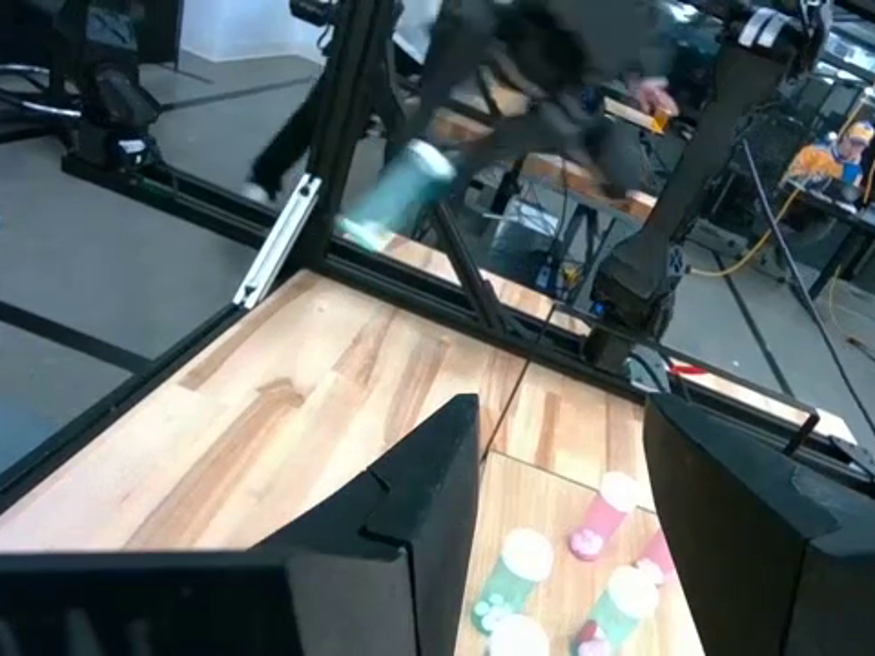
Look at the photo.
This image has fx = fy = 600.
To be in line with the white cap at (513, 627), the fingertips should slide 0.5 inches to the left.
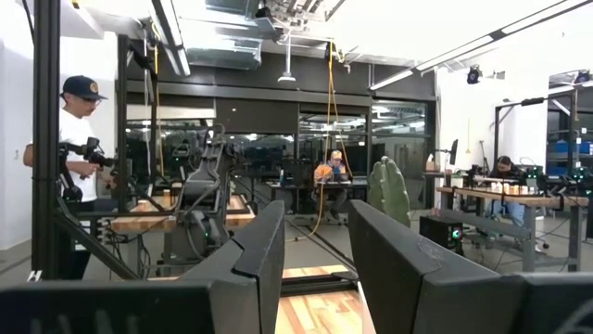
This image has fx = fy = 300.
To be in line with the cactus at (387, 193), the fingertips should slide 5.4 inches to the right.
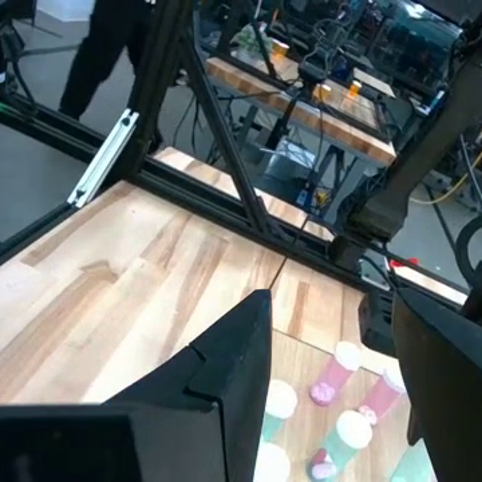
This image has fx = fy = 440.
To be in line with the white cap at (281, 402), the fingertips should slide 1.0 inches to the left.
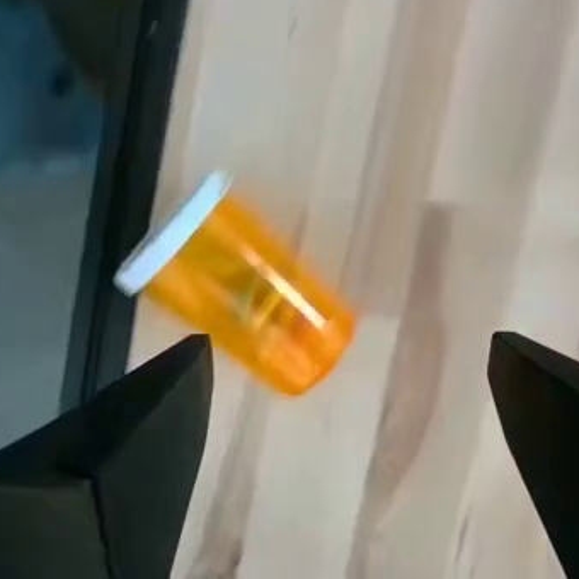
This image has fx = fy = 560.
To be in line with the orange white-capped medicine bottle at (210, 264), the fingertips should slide 1.6 inches to the left.
